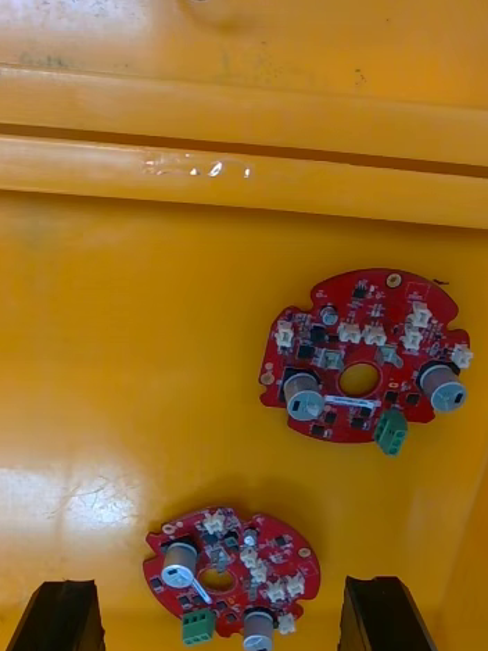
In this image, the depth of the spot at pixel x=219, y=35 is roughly 0.206 metres.
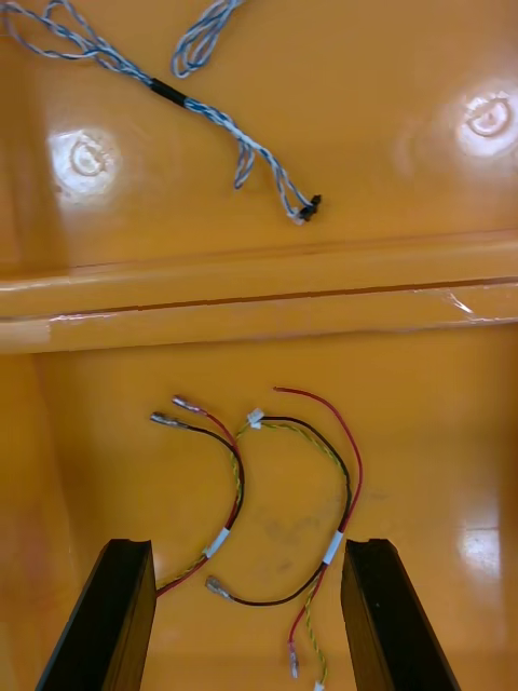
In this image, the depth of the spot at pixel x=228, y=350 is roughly 0.242 metres.
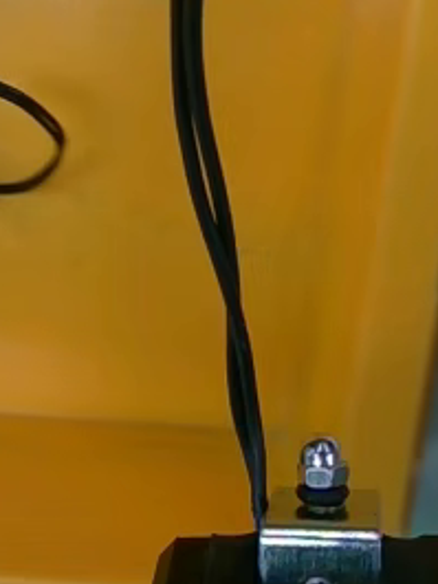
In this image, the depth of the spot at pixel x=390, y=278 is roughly 0.188 metres.
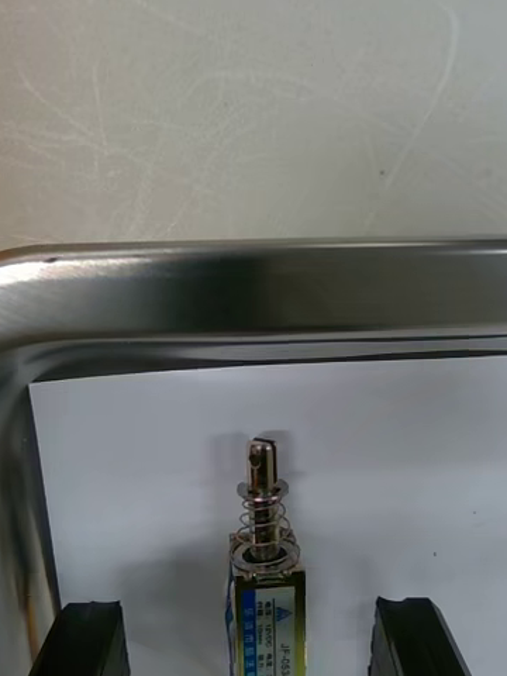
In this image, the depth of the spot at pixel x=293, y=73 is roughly 0.098 metres.
